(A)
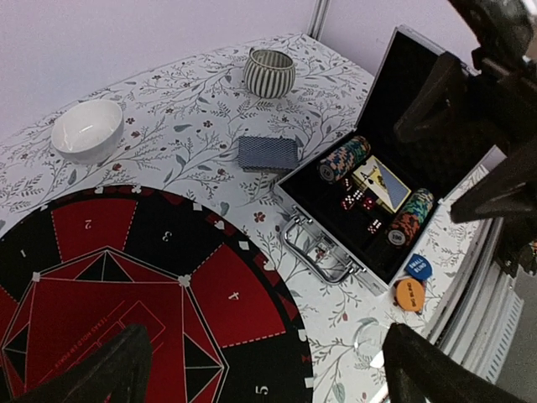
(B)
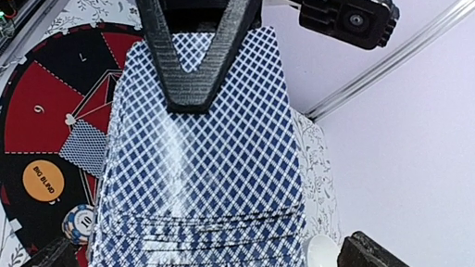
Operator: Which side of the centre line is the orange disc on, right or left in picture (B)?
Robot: left
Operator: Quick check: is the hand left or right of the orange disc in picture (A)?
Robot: left
